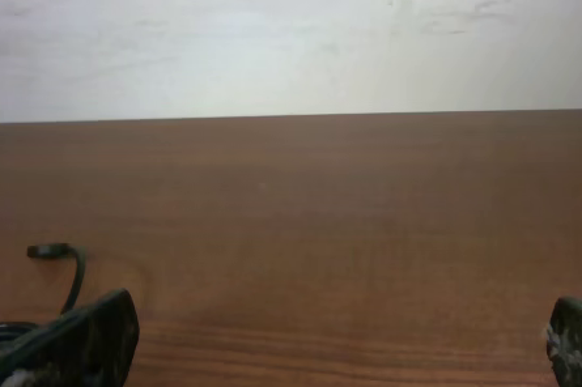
How far to go forward till I'm level with the plug @ [49, 252]?
24.6 centimeters forward.
Measure the sideways offset of the plug @ [49, 252] from the jaws.
Probably 27.5 centimeters left.
